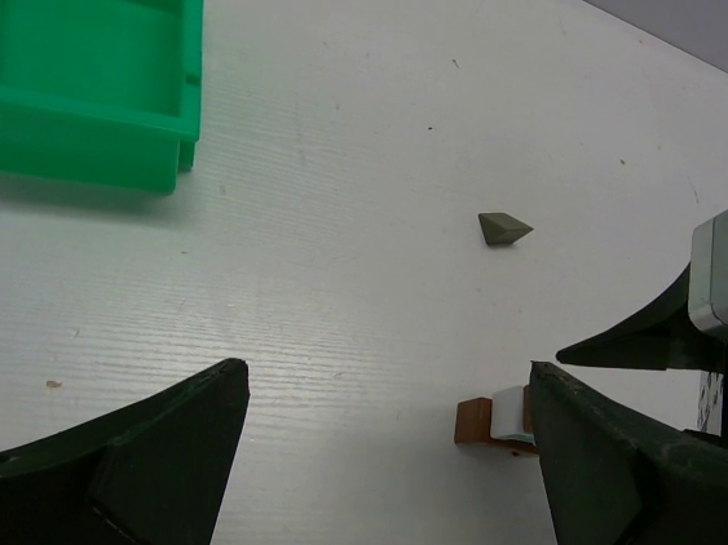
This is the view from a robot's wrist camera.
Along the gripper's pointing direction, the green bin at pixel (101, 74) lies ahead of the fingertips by 24.4 centimetres.
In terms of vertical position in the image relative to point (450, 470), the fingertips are further up.
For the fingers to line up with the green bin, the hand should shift 19.3 centimetres left.
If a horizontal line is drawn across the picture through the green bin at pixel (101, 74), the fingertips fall below it.
